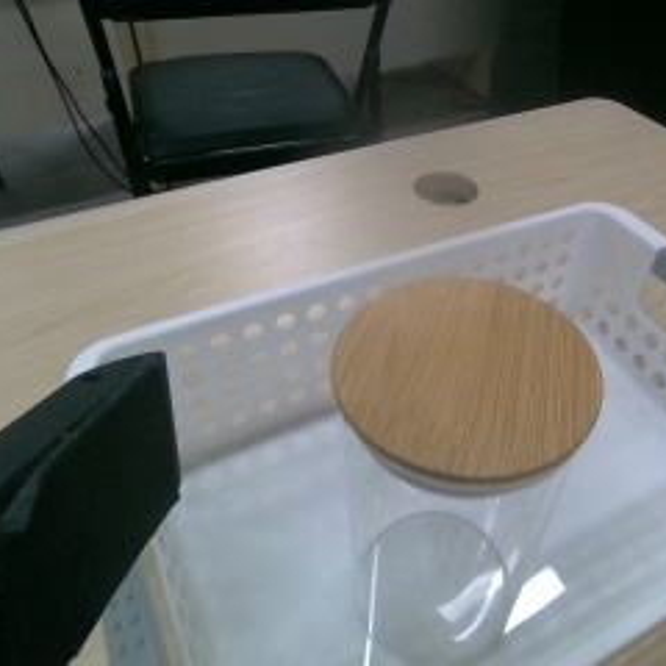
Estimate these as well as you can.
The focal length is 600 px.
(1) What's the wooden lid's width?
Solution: 0.066m
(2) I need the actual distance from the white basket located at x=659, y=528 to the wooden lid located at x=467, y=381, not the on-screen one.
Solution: 0.164m
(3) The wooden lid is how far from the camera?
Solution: 0.148m
